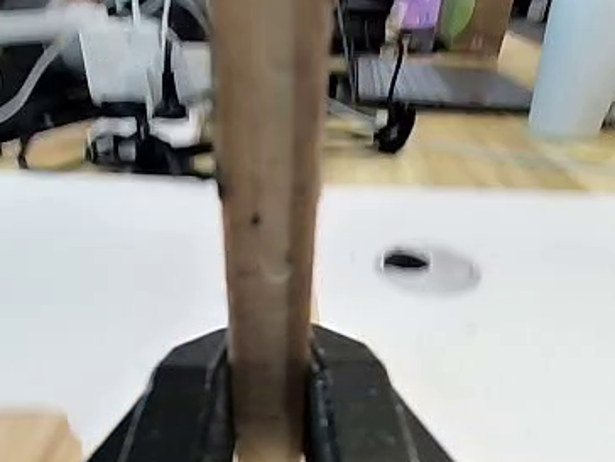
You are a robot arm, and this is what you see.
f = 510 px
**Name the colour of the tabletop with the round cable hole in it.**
The tabletop is white.

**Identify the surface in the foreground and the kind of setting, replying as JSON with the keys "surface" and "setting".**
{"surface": "white tabletop", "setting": "indoor workspace"}

**I need the actual distance from point x=463, y=247 to the spot at x=271, y=126, not the on-screen one. [cm]**
28 cm

**Relative to the camera, is point x=261, y=420 nearer than point x=291, y=109? Answer yes or no.**
No

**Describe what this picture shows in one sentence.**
A brown, wood-like bar is held upright between dark gripper fingers above a white table, with blurry cables and equipment on a wooden surface behind.

**What's the depth to the spot at x=271, y=126 in cm?**
6 cm

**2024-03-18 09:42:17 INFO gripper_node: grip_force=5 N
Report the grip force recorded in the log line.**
5 N

